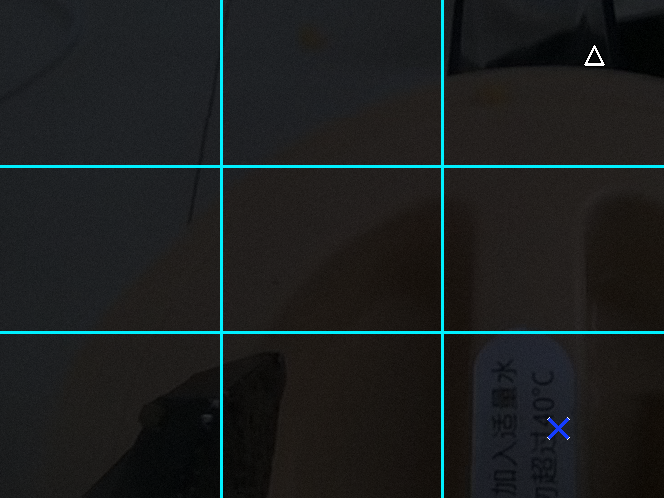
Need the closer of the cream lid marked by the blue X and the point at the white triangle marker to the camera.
the cream lid marked by the blue X

